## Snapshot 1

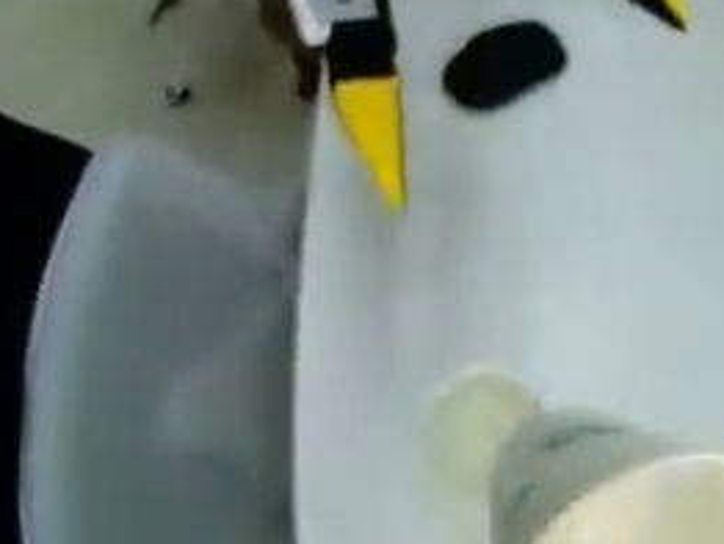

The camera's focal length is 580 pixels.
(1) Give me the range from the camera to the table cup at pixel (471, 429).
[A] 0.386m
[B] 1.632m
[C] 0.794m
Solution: A
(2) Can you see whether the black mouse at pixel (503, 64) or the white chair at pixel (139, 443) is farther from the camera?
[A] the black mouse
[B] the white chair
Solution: A
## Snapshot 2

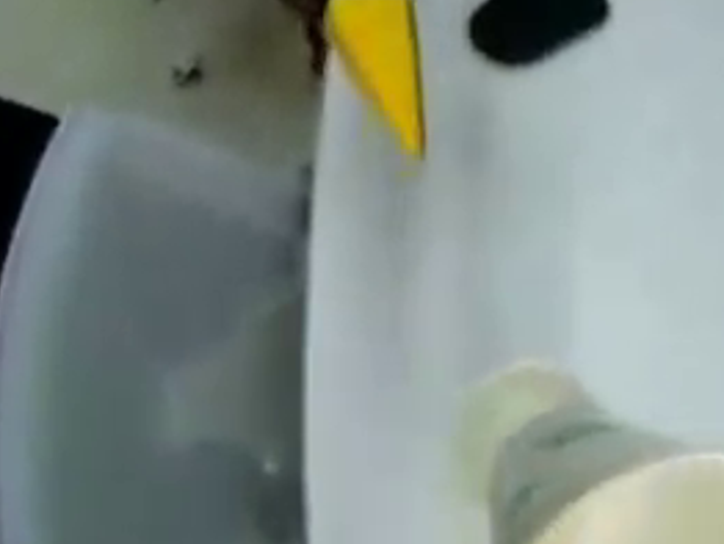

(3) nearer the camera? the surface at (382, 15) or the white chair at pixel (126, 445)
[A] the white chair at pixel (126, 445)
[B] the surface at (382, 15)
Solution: B
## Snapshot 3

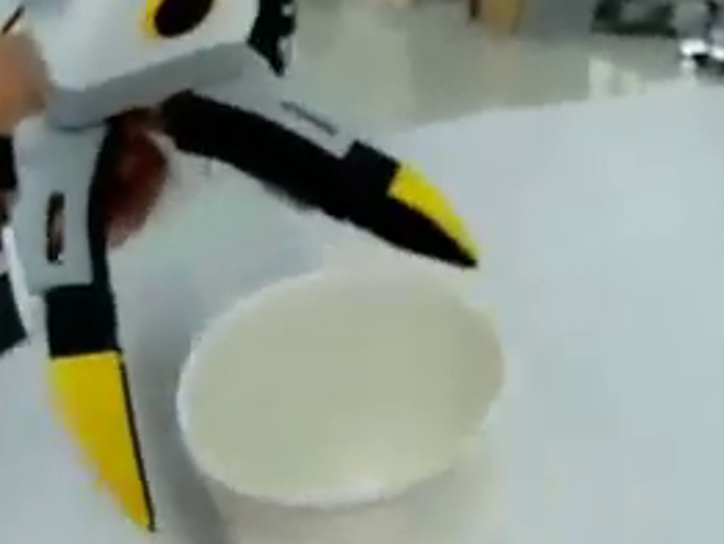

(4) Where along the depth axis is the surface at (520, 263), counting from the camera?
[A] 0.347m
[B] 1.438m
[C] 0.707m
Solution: A
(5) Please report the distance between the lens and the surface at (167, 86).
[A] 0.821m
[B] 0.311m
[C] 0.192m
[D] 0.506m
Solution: C
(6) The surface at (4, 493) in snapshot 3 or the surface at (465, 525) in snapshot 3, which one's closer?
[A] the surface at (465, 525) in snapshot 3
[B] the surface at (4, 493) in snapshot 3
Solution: A
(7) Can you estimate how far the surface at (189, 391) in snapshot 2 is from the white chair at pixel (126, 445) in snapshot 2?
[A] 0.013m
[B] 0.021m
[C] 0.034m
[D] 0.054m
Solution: D
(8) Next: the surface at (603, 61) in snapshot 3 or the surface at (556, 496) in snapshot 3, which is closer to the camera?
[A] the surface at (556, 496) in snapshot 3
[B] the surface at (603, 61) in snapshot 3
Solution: A
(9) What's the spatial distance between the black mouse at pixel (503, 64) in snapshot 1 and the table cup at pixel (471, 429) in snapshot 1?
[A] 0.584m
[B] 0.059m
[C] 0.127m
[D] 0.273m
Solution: D
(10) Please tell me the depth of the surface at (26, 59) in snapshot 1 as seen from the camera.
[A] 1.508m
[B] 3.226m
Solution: A
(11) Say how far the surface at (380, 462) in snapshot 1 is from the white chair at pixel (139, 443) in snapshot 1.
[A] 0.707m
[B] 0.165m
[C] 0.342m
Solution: B
